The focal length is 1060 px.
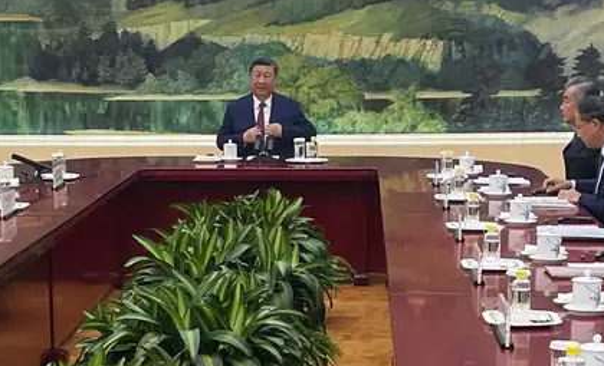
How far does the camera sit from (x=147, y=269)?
3.99 m

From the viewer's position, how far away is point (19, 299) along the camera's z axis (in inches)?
166

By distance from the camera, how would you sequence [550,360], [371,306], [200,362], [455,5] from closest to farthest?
[550,360]
[200,362]
[371,306]
[455,5]

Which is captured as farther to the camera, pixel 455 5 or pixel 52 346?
pixel 455 5

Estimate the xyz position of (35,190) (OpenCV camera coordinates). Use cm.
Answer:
(-134, 4, 525)

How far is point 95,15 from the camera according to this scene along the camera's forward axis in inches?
327

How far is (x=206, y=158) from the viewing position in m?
6.51

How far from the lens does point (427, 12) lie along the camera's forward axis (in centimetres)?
821

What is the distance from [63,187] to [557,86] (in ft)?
14.2

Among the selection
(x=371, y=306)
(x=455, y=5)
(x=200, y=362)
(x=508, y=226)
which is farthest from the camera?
(x=455, y=5)

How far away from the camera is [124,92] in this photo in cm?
842

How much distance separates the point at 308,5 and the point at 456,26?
1159 mm

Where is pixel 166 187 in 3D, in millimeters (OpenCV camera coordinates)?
(-811, 26, 6291)

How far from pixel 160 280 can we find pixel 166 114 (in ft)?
15.6

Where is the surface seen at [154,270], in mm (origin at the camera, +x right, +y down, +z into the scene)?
(-551, 328, 3947)

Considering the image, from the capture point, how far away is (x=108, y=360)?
10.0ft

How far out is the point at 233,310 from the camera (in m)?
3.19

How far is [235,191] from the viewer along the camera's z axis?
20.4ft

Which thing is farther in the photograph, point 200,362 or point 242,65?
point 242,65

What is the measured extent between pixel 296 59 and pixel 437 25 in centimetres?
112

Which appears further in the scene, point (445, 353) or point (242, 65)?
point (242, 65)

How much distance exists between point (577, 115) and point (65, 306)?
2.62m

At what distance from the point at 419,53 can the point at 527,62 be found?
2.70 feet
